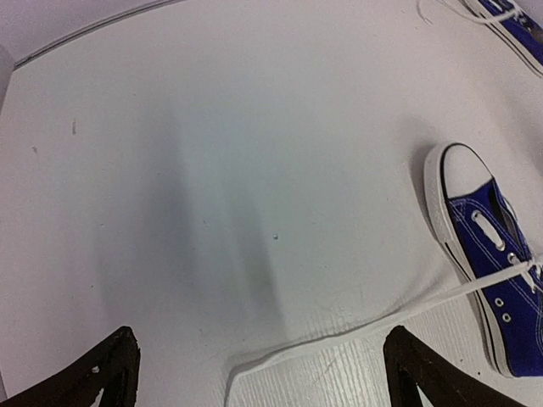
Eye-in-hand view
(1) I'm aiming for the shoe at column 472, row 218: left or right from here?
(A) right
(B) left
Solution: A
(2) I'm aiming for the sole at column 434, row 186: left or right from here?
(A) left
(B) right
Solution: B
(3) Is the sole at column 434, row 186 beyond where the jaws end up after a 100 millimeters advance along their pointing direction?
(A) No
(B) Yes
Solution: B
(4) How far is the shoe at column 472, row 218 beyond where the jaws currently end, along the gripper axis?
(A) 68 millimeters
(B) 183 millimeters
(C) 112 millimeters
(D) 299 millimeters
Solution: C
